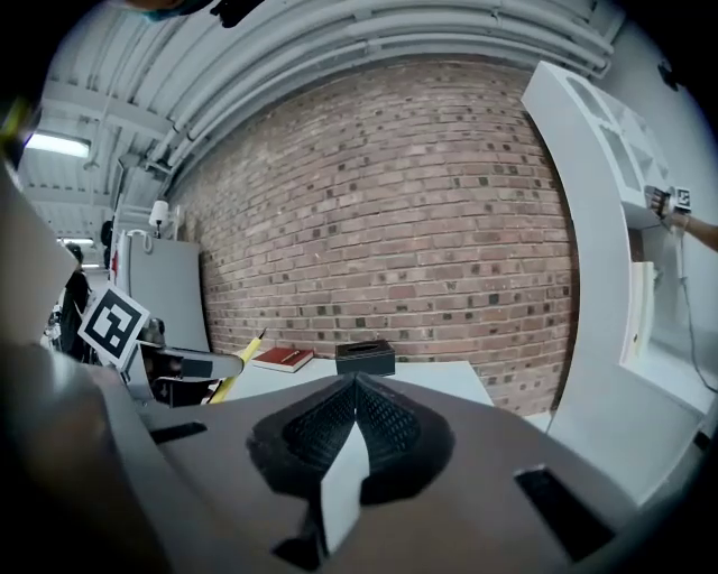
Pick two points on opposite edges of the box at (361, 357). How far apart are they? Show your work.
Physical span ≈ 19.2 cm
Edge pixels: (336, 357), (394, 357)
Span in the image = 394 − 336 = 58 px
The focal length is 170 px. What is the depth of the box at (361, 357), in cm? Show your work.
Depth = focal length × physical span ÷ span in the image = 170 × 19.2 ÷ 58 = 56.3 cm
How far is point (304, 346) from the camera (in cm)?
76.9
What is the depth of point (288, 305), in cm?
77.9
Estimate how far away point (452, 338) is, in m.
0.588
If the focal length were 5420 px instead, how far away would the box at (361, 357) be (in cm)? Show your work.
Depth = focal length × physical span ÷ span in the image = 5420 × 19.2 ÷ 58 = 1794.2 cm
